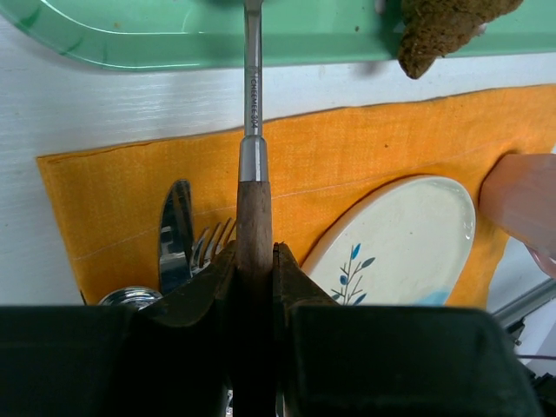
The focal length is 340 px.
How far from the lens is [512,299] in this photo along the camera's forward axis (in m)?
0.523

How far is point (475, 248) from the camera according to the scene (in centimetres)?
34.4

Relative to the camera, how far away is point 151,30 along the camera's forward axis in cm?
12.9

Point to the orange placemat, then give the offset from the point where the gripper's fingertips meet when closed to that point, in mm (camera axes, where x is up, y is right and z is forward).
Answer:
(365,148), offset (55, 62, 56)

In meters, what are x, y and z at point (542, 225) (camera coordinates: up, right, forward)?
(-0.011, 0.215, 0.267)

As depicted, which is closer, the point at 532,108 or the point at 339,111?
the point at 339,111

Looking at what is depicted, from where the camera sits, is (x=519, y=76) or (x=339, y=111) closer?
(x=339, y=111)

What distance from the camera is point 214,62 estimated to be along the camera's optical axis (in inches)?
5.68

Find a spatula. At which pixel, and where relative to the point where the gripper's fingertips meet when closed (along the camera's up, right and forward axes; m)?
(252,208), offset (0.018, -0.001, -0.043)

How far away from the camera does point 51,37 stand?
11.4cm

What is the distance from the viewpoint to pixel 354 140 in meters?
0.199

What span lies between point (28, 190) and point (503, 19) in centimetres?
28.9

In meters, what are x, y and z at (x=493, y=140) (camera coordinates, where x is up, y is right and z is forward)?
(0.059, 0.185, 0.281)

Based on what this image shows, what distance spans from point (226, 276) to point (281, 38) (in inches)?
4.48

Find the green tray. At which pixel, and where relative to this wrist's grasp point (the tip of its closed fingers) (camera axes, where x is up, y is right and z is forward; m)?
(156, 43), offset (0.082, -0.039, -0.018)

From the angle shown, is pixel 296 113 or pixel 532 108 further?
pixel 532 108

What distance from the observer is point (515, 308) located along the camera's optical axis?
0.539 meters

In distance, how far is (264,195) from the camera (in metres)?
0.109

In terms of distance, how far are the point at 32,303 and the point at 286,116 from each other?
151mm

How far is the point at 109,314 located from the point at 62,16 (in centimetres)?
12.3
